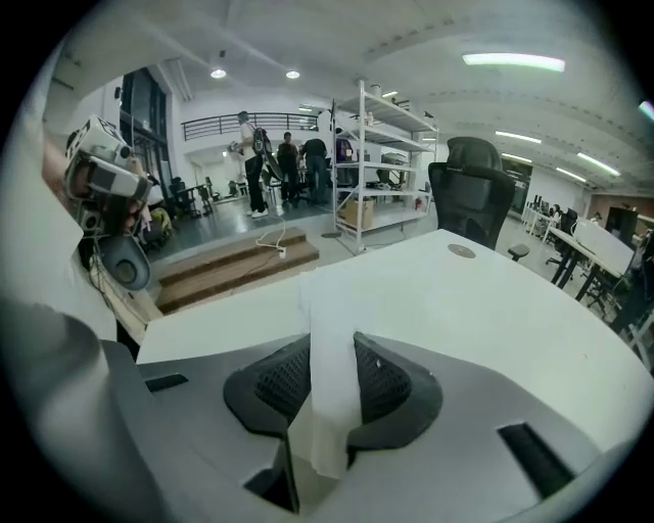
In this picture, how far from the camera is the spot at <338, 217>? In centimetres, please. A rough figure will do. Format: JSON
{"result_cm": 241}
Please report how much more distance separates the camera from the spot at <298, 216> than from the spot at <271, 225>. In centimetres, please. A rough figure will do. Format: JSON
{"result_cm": 36}
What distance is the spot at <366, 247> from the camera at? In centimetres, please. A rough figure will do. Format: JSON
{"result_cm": 194}
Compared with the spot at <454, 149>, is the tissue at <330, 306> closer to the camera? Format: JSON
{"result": true}
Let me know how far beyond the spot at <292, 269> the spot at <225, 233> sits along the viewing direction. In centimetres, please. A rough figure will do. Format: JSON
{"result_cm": 27}
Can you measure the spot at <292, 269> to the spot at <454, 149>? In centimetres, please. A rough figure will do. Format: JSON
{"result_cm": 158}
